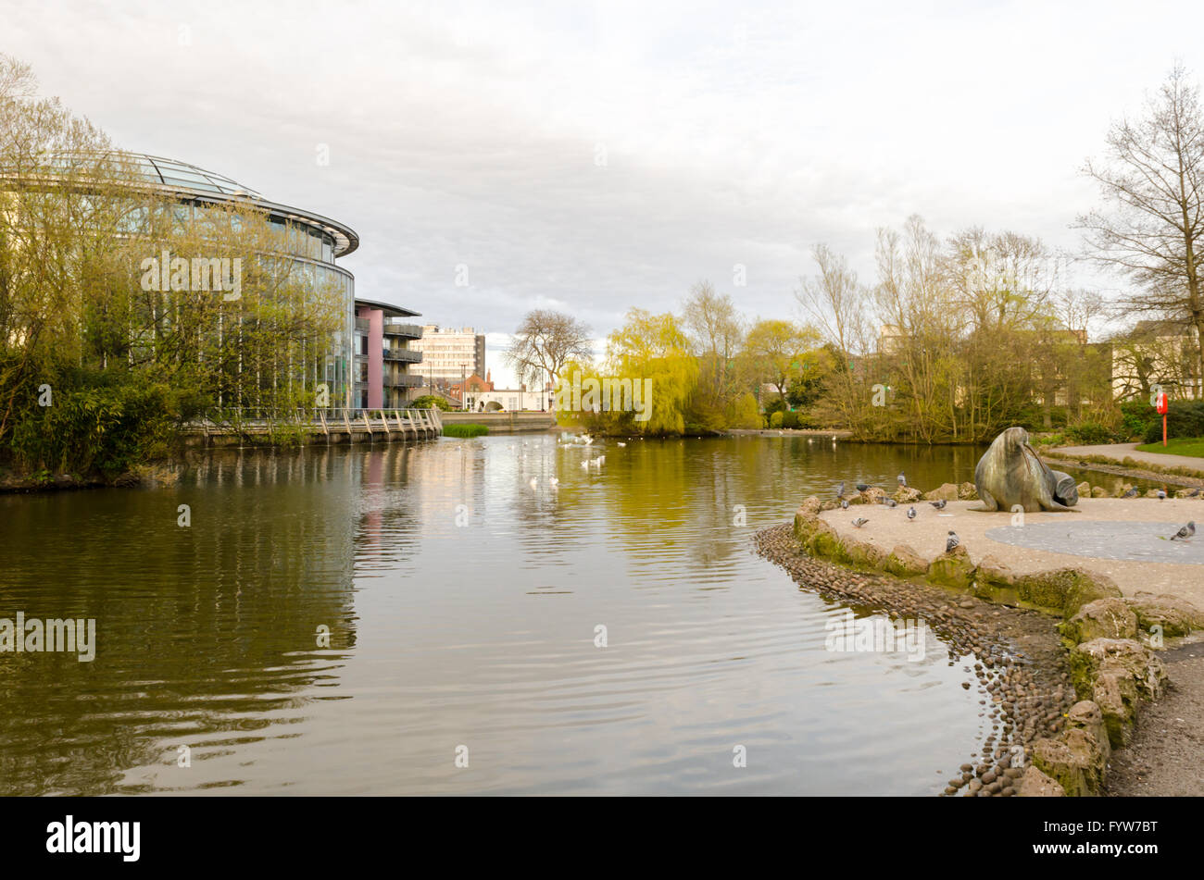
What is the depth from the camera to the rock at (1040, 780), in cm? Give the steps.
Opposite edges: (1016, 792), (1065, 792)
Actual size across the view ≈ 24.9 cm
Size in the image = 1065 - 1016 = 49 px
Focal length ≈ 770 px
Distance from the camera = focal length × actual size / size in the image = 770 × 24.9 / 49 = 391.3 cm
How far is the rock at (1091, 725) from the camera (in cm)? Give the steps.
Opposite edges: (1069, 709), (1111, 751)
Actual size across the view ≈ 35.4 cm
Size in the image = √((1111 - 1069)² + (751 - 709)²) = 59 px
Distance from the camera = focal length × actual size / size in the image = 770 × 35.4 / 59 = 462.0 cm
